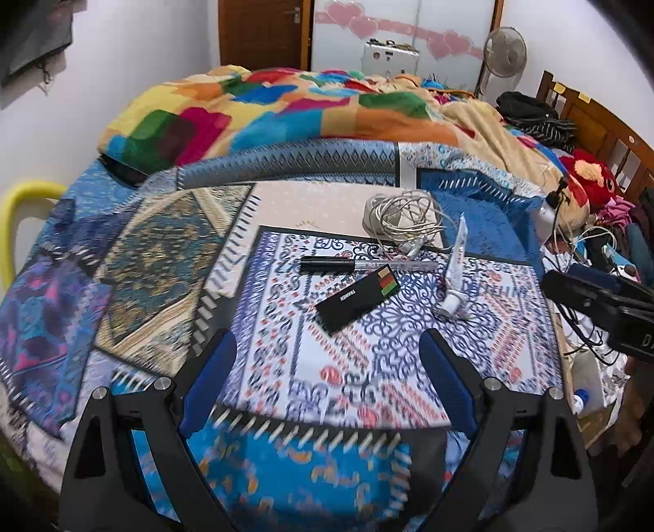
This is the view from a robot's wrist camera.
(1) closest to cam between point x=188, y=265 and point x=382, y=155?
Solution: Point x=188, y=265
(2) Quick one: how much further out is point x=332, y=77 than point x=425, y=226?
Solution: Approx. 444 millimeters
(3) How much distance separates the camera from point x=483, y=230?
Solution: Approx. 257 millimeters
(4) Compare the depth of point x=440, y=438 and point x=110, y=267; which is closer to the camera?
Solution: Point x=440, y=438
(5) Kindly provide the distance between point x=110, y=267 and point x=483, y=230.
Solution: Approx. 436 millimeters
